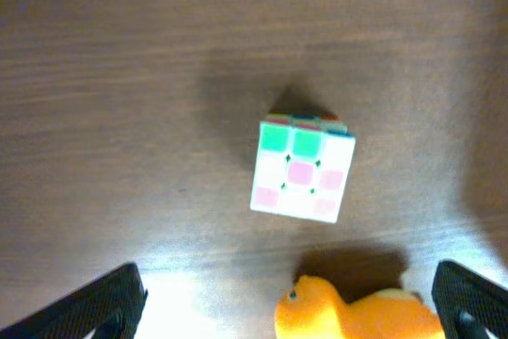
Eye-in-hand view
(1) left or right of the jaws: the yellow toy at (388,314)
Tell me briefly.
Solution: The yellow toy at (388,314) lies to the gripper's right.
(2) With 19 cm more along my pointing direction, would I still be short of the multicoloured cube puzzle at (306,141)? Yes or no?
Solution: no
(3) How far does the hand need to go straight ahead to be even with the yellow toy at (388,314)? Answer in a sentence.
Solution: The gripper's remaining advance to be level with the yellow toy at (388,314) is 0.09 m.
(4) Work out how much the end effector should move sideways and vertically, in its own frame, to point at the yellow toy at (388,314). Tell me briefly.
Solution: Shift 0.07 m right and 0.13 m down.
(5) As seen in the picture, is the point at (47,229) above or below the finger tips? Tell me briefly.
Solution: The point at (47,229) appears above the finger tips in the picture.
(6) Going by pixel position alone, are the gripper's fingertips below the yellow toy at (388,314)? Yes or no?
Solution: No.
